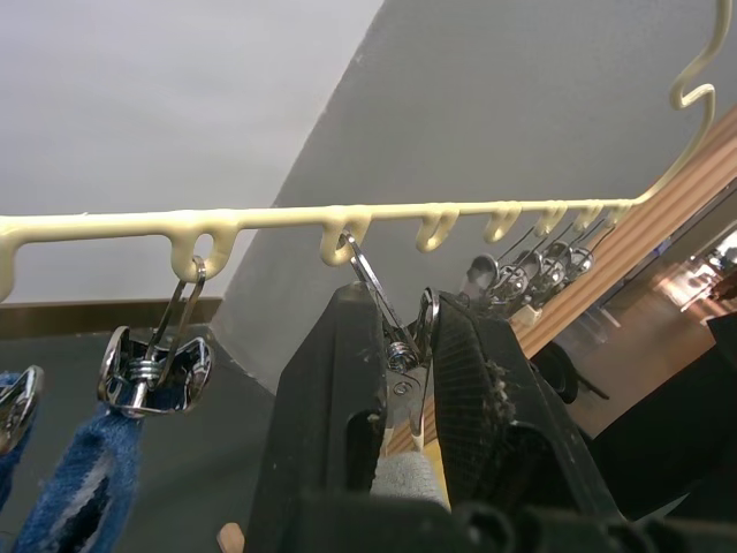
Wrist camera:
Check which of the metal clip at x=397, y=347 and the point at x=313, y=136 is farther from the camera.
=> point at x=313, y=136
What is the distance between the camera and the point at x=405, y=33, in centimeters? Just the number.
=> 76.4
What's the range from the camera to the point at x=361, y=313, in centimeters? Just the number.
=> 8.2
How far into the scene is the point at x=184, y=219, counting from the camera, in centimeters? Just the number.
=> 8.6
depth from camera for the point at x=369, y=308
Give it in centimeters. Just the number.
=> 8.4
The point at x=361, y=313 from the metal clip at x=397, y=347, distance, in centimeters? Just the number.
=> 2.5
